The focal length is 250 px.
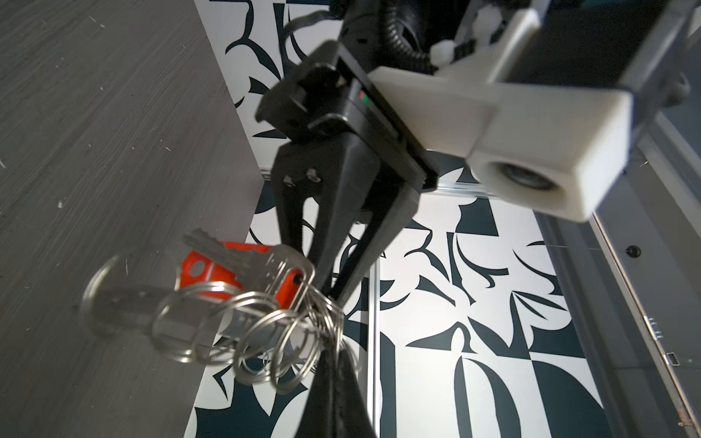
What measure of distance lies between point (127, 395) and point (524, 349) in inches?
33.19

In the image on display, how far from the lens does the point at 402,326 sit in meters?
0.660

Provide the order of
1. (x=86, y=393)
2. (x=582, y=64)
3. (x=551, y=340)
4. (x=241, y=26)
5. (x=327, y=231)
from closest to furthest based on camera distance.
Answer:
(x=582, y=64)
(x=327, y=231)
(x=86, y=393)
(x=241, y=26)
(x=551, y=340)

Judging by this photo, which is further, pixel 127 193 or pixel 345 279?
pixel 127 193

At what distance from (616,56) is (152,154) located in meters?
0.486

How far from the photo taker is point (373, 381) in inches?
22.80

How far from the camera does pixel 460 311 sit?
0.673 meters

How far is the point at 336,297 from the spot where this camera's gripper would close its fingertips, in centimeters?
3.5

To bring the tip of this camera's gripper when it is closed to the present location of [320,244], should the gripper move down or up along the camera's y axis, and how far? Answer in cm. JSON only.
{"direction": "up", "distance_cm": 4.1}

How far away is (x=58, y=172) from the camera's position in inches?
10.46

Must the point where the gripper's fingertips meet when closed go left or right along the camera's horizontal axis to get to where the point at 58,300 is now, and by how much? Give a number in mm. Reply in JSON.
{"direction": "left", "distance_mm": 308}

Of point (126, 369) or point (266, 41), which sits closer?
point (126, 369)

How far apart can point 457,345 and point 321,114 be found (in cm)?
70.5

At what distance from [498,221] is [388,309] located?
0.477 metres

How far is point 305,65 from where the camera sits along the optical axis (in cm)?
10.8

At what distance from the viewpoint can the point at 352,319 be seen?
673 millimetres

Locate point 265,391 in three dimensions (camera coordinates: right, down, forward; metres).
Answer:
(-0.167, 0.386, 0.595)

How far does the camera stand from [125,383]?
37.0 centimetres

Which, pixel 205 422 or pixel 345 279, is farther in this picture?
pixel 205 422

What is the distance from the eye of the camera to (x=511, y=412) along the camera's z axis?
56.2cm

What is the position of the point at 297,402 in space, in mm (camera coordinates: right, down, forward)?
(-88, 403, 586)

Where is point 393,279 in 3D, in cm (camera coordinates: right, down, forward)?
(17.1, 15.8, 72.5)

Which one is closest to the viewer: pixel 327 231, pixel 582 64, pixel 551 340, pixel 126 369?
pixel 582 64

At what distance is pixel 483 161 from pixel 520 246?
2.841ft

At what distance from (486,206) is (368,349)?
0.608 metres

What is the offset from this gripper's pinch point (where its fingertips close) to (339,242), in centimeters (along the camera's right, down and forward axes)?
(0.3, -4.1, 2.0)

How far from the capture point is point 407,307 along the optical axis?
684mm
